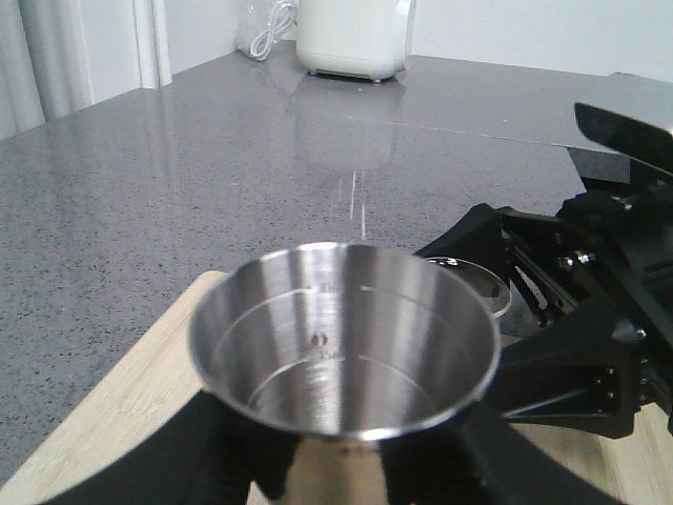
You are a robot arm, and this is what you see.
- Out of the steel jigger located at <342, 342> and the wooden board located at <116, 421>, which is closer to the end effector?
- The steel jigger
